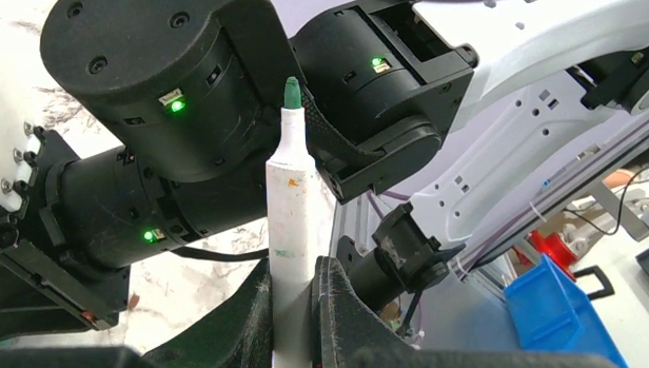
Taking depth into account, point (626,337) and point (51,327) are 264.5 centimetres apart.
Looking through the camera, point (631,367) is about 209.1 centimetres away.
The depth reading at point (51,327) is 24.6 centimetres.
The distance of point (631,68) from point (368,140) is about 24.2 centimetres.
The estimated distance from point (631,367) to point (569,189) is 188.5 centimetres.
